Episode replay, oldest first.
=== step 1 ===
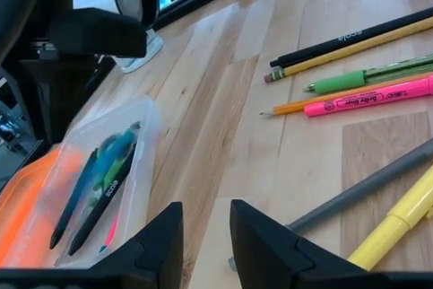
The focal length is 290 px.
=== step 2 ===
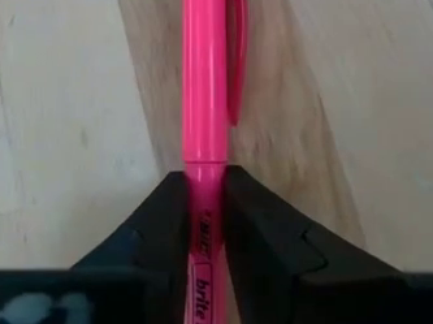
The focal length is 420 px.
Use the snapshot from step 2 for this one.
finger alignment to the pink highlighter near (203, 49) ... 4 mm left; 39 mm up
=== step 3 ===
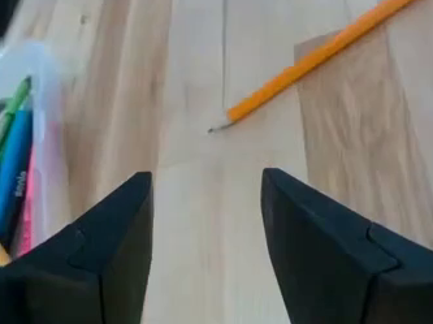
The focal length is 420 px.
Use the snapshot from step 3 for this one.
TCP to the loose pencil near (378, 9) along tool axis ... 118 mm
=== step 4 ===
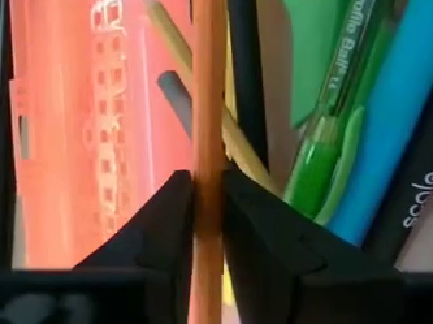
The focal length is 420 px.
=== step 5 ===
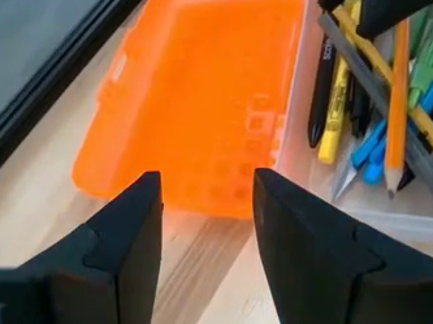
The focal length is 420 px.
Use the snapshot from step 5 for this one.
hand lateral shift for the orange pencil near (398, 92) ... 110 mm right
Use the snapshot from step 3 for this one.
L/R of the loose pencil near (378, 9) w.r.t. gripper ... right
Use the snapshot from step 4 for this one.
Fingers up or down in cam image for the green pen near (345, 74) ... up
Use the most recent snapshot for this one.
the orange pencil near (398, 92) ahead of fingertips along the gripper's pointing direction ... 118 mm
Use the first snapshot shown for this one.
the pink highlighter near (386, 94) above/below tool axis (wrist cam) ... 34 mm up
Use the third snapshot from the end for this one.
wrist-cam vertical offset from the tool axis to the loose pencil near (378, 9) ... 35 mm up
